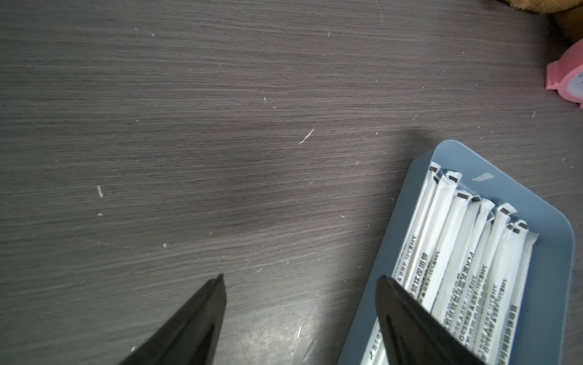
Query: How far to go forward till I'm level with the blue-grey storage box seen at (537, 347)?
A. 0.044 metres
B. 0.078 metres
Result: A
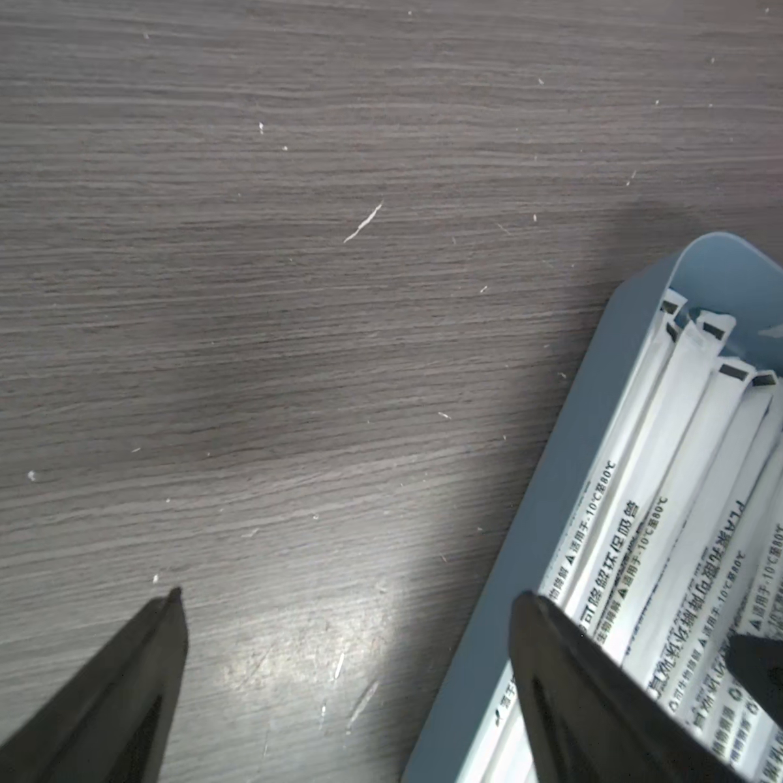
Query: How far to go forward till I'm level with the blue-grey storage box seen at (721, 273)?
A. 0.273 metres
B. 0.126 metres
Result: B
